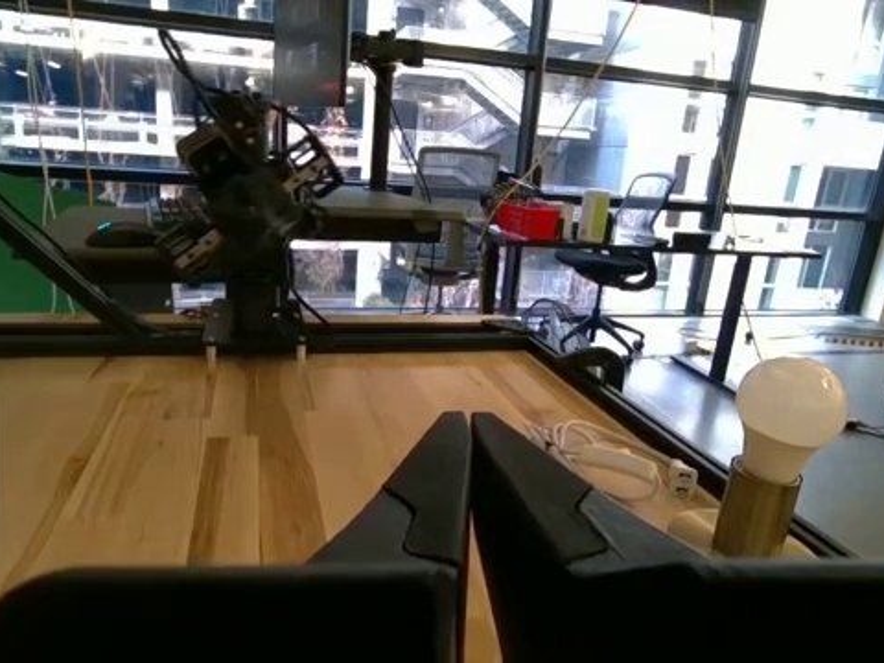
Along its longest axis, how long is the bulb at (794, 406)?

About 76 mm

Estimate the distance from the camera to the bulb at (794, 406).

About 339 mm

